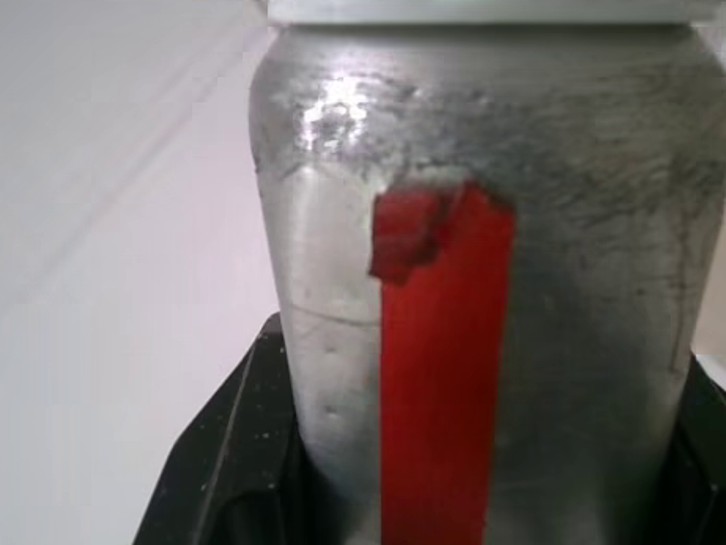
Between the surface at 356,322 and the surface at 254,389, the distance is 2.2 cm.
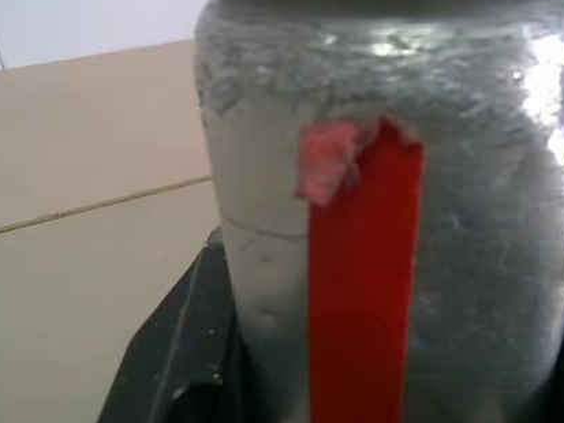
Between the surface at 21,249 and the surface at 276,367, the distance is 17.3 cm.
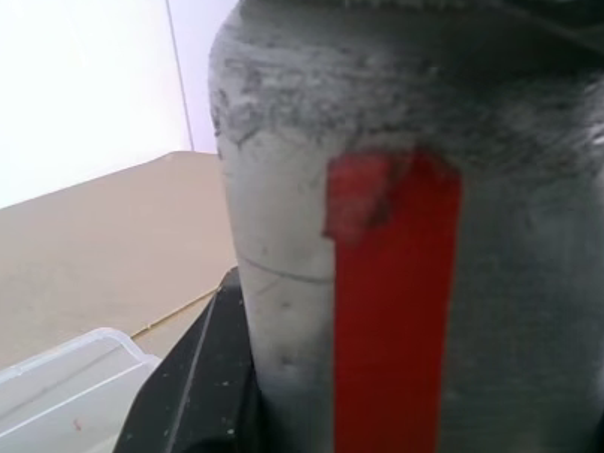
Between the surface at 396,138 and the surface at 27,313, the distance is 39.1 cm.
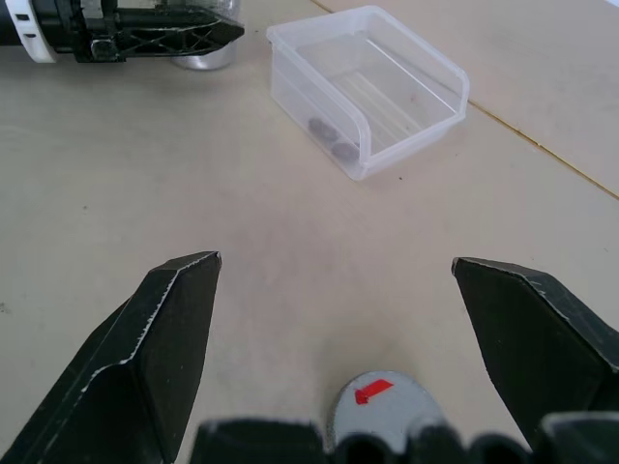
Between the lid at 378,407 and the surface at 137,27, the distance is 22.8 cm.
